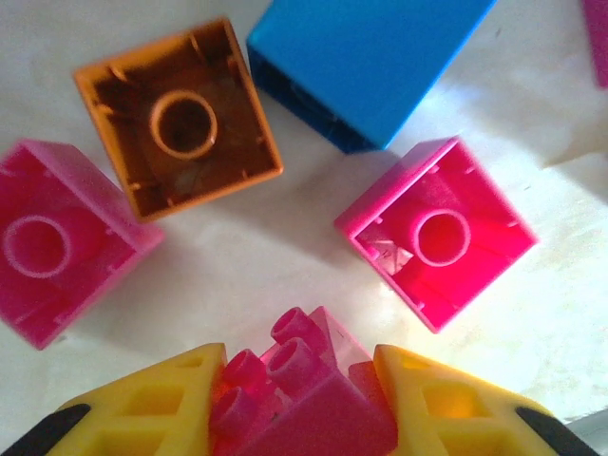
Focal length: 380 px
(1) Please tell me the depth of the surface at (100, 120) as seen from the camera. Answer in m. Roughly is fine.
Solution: 0.07 meters
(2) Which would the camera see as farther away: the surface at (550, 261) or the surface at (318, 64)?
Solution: the surface at (550, 261)
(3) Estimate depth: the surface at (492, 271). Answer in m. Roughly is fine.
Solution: 0.09 meters
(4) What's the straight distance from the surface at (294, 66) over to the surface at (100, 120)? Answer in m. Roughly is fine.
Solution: 0.04 meters
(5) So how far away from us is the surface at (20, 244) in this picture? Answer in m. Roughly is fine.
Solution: 0.08 meters
